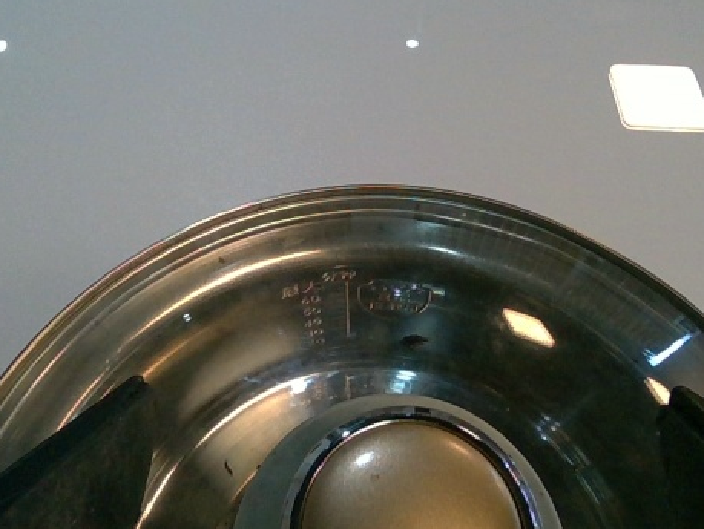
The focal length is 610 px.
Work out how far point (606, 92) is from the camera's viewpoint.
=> 0.47 m
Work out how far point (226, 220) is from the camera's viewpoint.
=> 0.20 m
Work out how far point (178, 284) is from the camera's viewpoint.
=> 0.20 m
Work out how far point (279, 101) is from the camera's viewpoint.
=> 0.46 m
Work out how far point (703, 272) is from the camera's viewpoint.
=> 0.37 m
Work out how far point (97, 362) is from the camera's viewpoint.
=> 0.19 m
